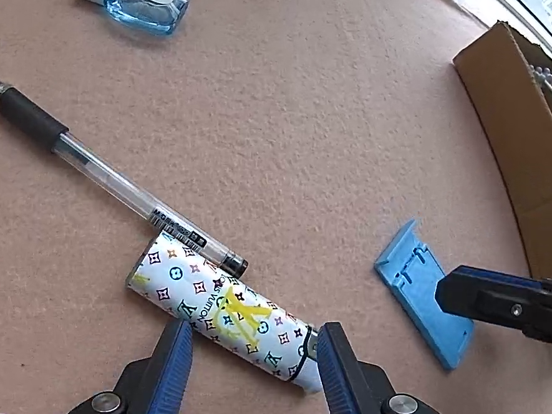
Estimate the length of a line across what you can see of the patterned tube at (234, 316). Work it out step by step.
Actual size ≈ 2.2 cm
Endpoints: (217, 343), (252, 289)
Size in pixels = √((252 - 217)² + (343 - 289)²) = 64 px
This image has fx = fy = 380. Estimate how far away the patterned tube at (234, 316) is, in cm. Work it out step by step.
Distance = focal length · actual size / size in pixels = 380 · 2.2 / 64 = 13.1 cm
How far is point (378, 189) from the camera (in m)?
0.189
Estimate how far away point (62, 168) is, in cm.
12.5
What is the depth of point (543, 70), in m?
0.304
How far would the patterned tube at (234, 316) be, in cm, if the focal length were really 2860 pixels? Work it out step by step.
Distance = focal length · actual size / size in pixels = 2860 · 2.2 / 64 = 98.3 cm
